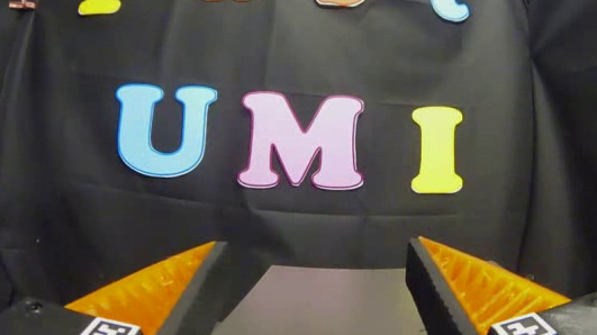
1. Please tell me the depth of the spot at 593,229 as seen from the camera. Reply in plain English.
Along the camera's viewing axis, the spot at 593,229 is 77.6 cm out.
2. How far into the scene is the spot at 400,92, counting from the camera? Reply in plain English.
From the lens, the spot at 400,92 is about 104.5 cm away.
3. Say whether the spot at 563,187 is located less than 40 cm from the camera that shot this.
No
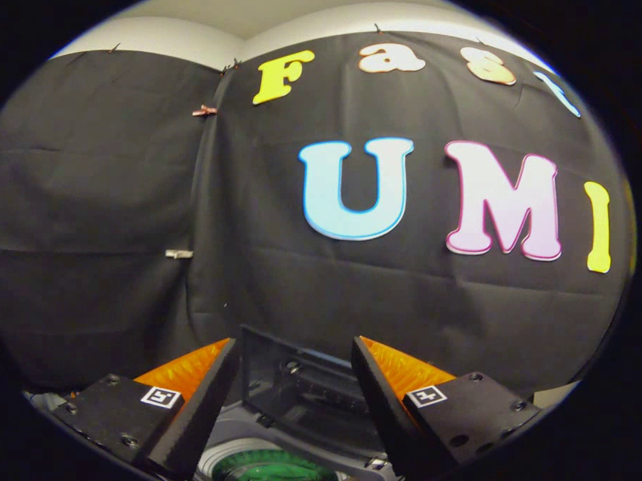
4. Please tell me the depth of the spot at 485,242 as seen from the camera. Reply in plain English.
Along the camera's viewing axis, the spot at 485,242 is 46.4 cm out.
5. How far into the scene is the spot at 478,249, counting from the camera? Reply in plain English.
From the lens, the spot at 478,249 is about 47.3 cm away.
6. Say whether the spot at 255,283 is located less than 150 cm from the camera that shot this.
Yes
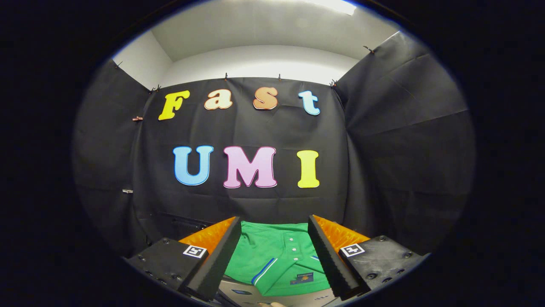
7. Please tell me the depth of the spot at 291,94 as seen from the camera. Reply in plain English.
Along the camera's viewing axis, the spot at 291,94 is 105.1 cm out.
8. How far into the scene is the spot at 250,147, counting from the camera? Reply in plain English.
From the lens, the spot at 250,147 is about 92.6 cm away.
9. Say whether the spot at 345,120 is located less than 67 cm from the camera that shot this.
No
